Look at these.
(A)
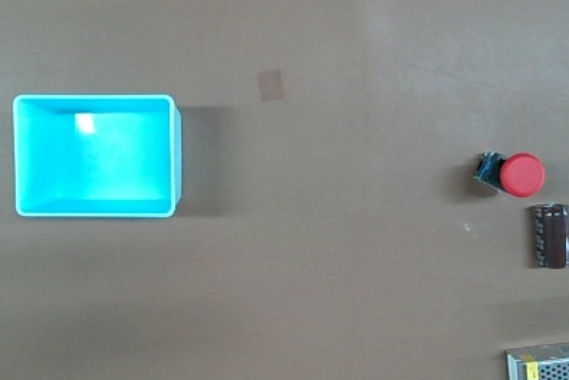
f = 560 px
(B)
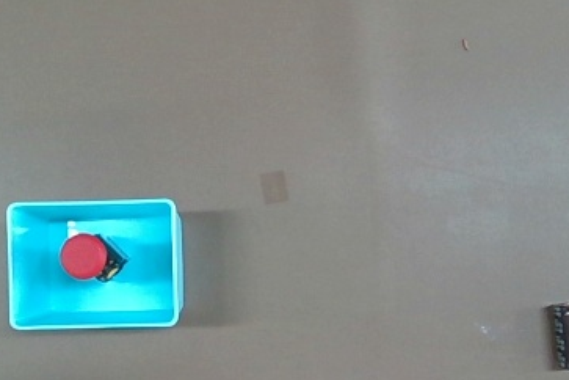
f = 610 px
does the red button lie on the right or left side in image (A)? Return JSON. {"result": "right"}
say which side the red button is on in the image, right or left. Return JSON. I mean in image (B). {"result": "left"}
